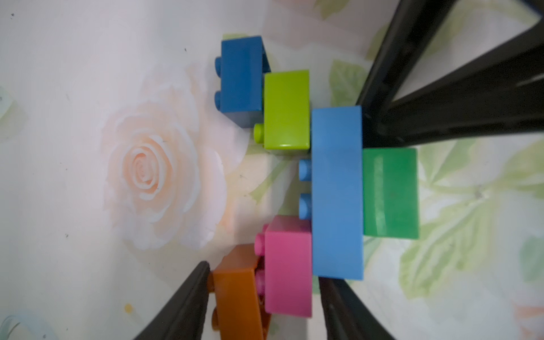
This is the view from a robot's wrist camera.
gripper has to go right for the dark-green brick? Yes or no?
Answer:
yes
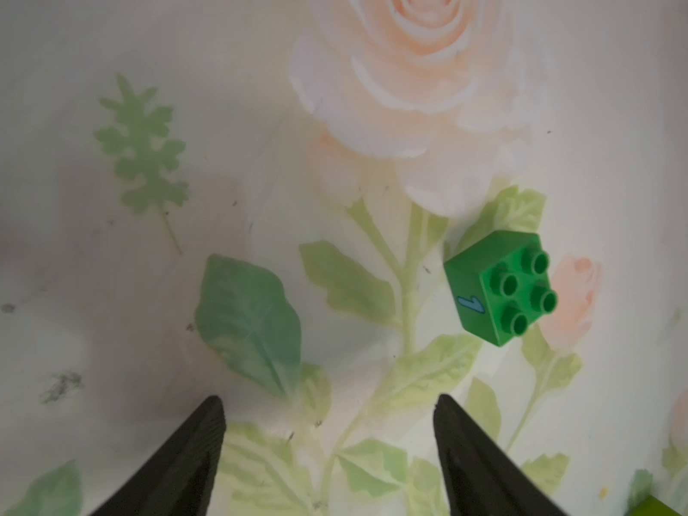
gripper has to go right for the dark-green brick at x=500, y=290? Yes or no?
Answer:
yes
